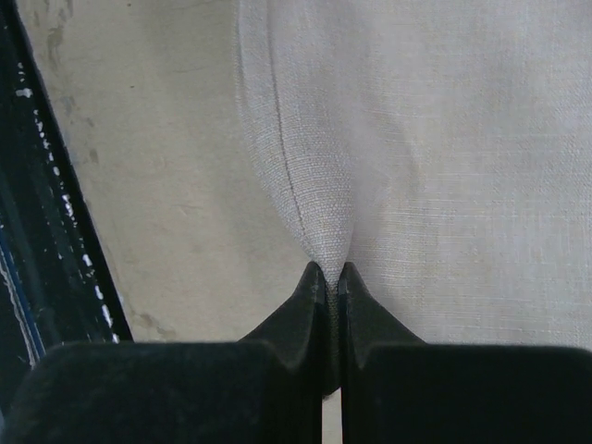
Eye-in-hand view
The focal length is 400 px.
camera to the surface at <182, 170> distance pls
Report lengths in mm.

Roughly 226 millimetres

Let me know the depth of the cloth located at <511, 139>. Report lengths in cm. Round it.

Roughly 16 centimetres

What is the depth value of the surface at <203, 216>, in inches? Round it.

Roughly 9 inches

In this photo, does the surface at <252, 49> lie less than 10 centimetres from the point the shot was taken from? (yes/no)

No

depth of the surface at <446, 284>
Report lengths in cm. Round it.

Roughly 17 centimetres

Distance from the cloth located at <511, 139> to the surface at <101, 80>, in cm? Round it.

Roughly 22 centimetres

